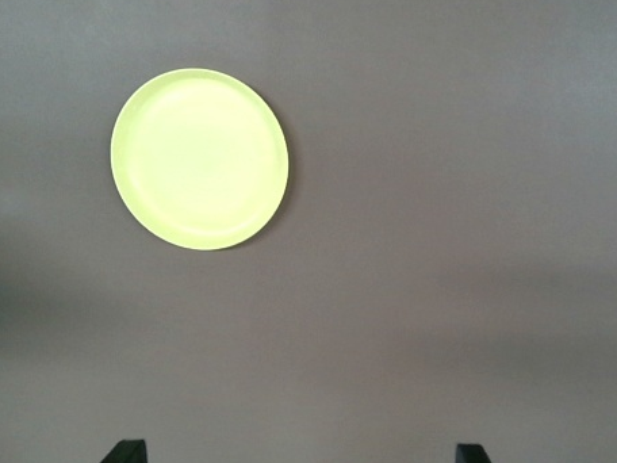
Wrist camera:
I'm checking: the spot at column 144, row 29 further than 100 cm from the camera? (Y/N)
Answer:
N
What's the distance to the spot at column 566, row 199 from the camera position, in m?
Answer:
0.548 m
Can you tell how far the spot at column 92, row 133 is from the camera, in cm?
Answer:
57.7 cm
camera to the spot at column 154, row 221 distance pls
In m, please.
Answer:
0.585 m
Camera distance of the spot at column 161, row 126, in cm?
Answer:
56.6 cm
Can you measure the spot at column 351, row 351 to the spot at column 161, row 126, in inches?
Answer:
12.7 in
